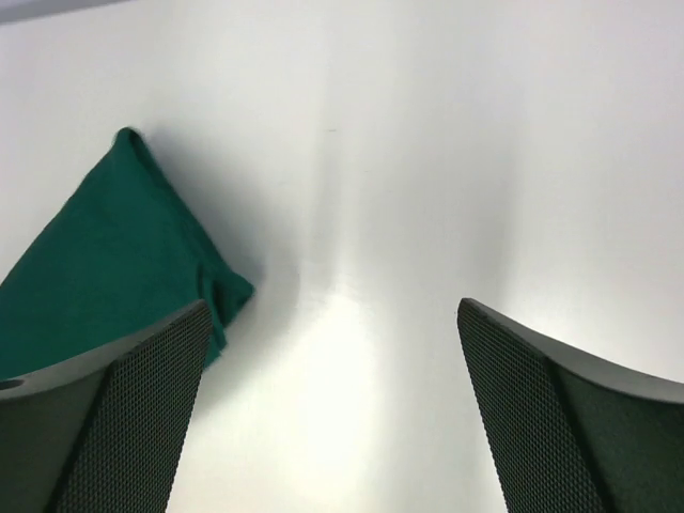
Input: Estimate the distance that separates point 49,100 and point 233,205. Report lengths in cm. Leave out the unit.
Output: 28.9
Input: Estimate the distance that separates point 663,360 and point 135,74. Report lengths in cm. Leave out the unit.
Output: 53.9
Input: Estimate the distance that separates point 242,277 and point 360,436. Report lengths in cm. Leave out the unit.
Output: 16.6
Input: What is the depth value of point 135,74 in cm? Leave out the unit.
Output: 43.9
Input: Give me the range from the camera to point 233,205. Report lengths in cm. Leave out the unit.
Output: 38.7
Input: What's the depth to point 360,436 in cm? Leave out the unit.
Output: 34.5
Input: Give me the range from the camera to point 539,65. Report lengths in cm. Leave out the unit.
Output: 31.3
